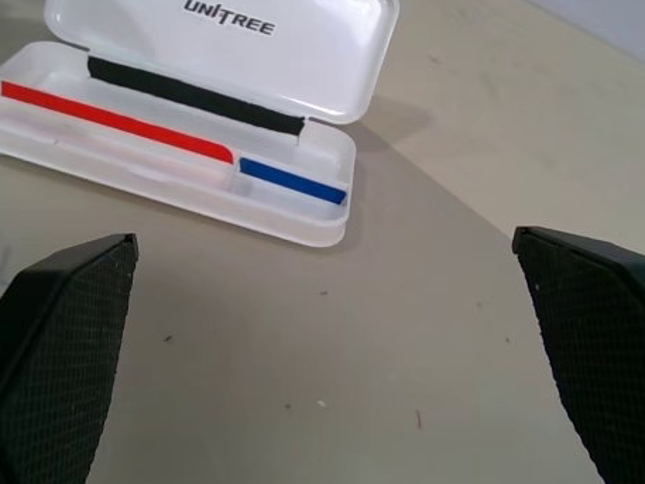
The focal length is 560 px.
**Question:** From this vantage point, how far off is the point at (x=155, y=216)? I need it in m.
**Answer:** Roughly 0.257 m from the viewpoint.

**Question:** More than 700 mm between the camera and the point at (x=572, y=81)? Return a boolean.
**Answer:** false

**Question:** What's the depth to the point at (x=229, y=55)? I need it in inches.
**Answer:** About 12.0 in.

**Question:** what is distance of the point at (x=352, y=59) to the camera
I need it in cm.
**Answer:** Somewhere near 31.1 cm.

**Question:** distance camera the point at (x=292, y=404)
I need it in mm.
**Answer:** Estimated at 208 mm.

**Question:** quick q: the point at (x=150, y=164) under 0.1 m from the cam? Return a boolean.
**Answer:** false

